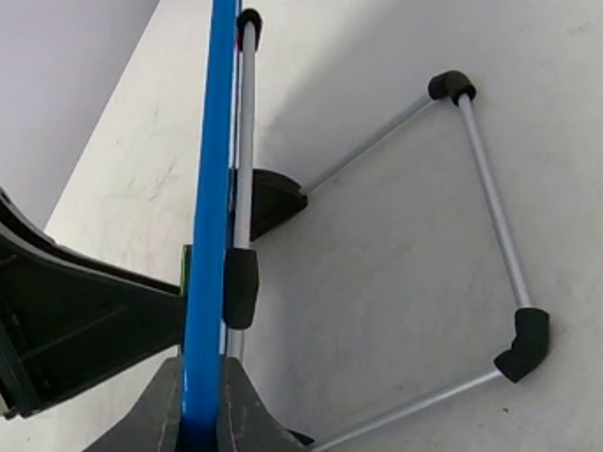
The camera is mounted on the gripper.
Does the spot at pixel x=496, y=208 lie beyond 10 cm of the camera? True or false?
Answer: True
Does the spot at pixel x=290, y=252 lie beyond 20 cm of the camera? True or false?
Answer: True
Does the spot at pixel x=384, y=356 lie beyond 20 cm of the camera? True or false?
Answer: True
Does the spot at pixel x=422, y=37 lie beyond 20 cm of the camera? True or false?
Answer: True
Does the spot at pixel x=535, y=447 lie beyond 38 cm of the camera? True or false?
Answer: False
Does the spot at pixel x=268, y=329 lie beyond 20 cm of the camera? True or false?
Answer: True
